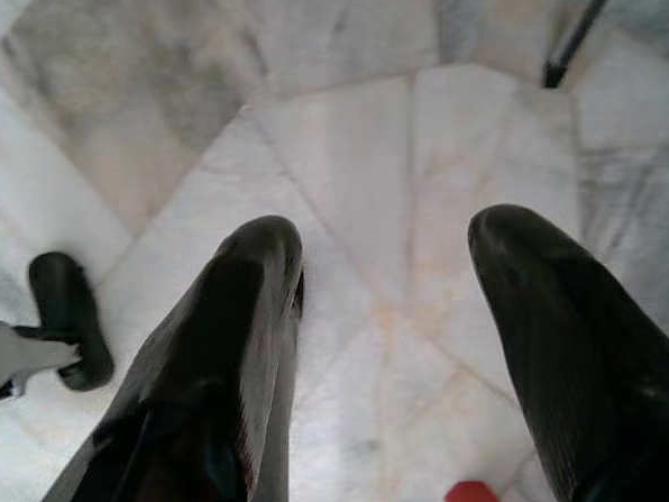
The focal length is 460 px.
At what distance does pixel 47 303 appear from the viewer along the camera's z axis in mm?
594

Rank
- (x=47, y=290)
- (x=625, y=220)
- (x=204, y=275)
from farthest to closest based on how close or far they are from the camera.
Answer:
(x=625, y=220), (x=47, y=290), (x=204, y=275)

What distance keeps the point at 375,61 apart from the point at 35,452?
2.448 ft

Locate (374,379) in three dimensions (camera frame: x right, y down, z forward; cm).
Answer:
(5.8, 18.6, 66.3)

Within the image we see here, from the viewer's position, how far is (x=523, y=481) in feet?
2.259

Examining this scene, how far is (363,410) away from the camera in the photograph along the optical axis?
0.666 metres

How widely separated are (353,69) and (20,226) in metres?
0.516

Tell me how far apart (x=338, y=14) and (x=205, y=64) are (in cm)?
19.9

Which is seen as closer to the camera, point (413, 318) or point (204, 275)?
point (204, 275)

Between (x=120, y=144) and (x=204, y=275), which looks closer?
(x=204, y=275)

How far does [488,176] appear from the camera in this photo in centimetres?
65.3

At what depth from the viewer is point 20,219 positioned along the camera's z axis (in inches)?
24.50

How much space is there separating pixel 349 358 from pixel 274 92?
39.5cm

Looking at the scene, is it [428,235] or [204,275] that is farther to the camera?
[428,235]

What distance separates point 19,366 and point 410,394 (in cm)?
49.1

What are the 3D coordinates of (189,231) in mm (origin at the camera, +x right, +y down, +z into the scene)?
(-206, -28, 634)

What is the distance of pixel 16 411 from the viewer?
64.6cm

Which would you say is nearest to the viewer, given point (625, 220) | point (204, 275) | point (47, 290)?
point (204, 275)

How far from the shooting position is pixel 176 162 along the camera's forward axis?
62.5 centimetres

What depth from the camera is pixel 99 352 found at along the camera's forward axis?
0.617m

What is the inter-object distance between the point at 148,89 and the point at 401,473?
665 millimetres

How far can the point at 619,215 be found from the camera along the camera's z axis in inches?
26.58

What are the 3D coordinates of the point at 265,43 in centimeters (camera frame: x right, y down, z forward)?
(-9.7, -29.1, 61.8)
